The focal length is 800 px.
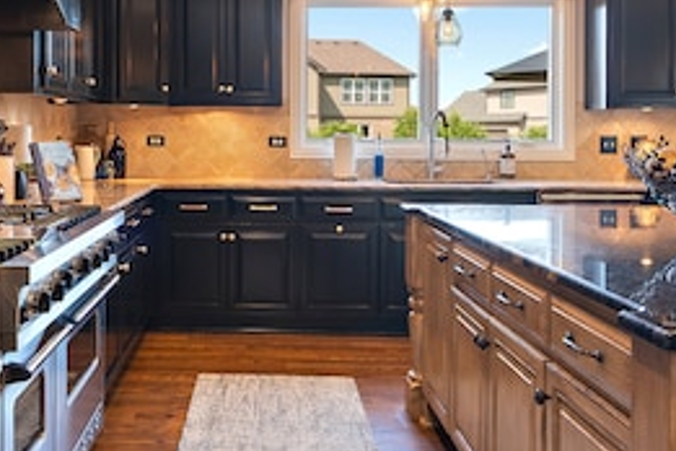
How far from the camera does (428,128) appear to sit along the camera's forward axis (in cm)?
581

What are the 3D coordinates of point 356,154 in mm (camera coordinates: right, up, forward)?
(108, 514, 5665)

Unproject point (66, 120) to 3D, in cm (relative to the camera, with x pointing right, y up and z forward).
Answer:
(-179, 69, 505)

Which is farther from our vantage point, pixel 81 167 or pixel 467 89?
pixel 467 89

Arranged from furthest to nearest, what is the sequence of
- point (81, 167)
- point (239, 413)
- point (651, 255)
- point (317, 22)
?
1. point (317, 22)
2. point (81, 167)
3. point (239, 413)
4. point (651, 255)

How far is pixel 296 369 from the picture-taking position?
14.1ft

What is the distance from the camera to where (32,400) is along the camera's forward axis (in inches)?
85.5

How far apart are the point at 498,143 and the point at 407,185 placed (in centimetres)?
101

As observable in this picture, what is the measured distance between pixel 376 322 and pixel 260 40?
6.40 ft

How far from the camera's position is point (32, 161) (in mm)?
3499

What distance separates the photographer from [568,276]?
74.4 inches

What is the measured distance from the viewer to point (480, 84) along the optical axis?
583 cm

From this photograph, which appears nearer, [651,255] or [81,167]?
[651,255]

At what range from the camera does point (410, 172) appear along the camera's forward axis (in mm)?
5752

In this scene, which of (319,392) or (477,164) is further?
(477,164)

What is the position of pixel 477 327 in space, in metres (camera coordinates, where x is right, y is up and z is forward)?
(0.42, -0.31, 2.67)

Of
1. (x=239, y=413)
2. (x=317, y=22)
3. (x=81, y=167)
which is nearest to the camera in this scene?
(x=239, y=413)

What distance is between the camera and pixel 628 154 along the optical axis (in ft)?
7.59

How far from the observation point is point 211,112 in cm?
553

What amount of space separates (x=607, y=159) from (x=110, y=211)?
12.5 feet

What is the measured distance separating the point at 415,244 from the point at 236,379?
114 centimetres

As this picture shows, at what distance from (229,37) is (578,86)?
2.47 meters

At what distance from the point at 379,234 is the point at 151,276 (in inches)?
55.6
